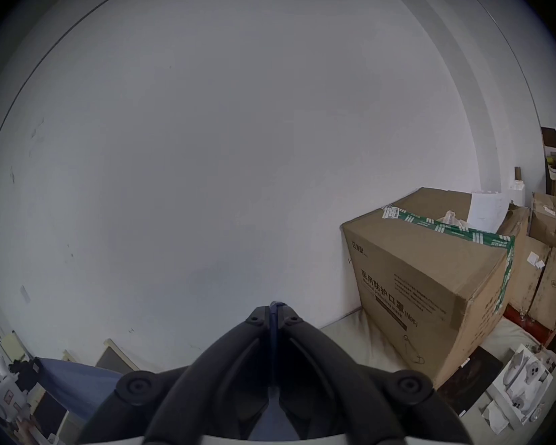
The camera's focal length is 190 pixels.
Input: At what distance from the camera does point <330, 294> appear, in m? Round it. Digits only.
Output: 0.88
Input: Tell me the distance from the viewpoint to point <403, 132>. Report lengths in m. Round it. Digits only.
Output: 0.74
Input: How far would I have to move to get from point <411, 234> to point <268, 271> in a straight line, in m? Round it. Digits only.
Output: 0.57
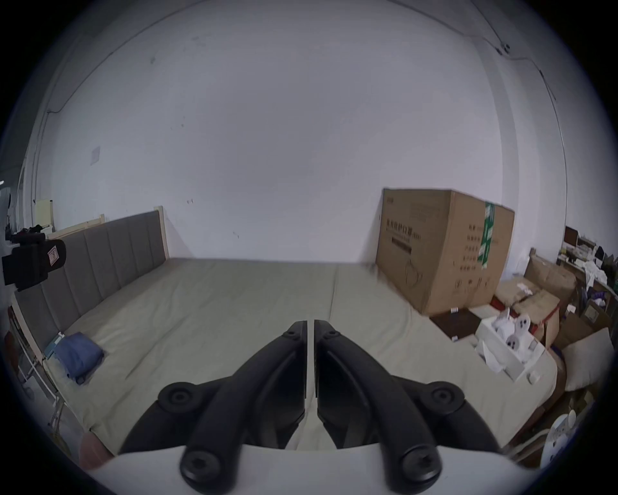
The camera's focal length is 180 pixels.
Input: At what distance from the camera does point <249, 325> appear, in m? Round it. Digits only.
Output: 0.56
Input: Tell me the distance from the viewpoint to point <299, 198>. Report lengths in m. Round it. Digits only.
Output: 1.06
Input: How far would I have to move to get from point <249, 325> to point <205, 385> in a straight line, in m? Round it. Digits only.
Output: 0.57
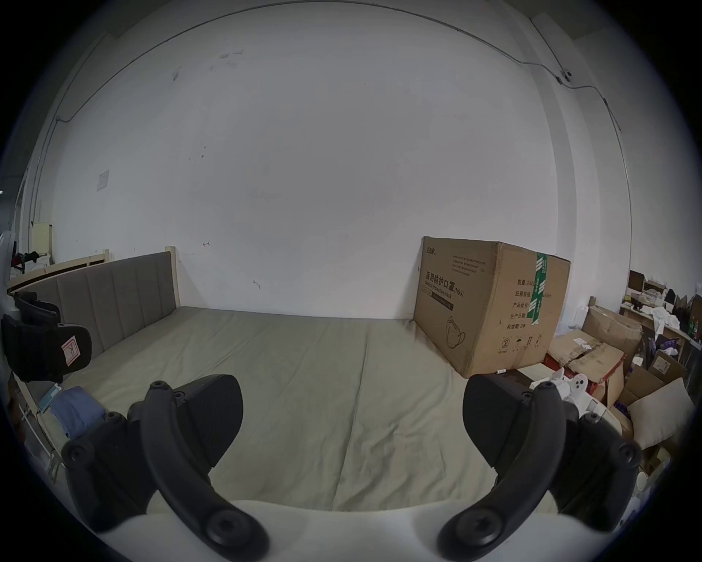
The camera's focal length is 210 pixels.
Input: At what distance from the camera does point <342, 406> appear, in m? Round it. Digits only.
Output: 0.51
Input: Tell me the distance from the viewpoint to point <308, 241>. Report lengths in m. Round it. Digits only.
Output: 1.07
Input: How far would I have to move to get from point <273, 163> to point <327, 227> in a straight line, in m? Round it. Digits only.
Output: 0.47
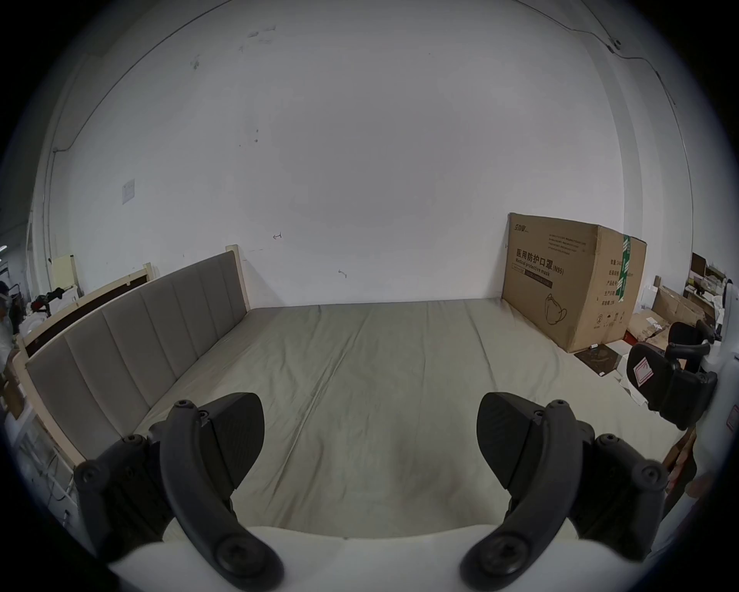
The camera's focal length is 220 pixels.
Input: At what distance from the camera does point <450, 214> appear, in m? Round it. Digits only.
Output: 1.01
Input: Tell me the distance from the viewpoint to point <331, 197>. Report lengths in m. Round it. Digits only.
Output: 0.99
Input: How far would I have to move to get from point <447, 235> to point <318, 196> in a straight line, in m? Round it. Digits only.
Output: 0.68
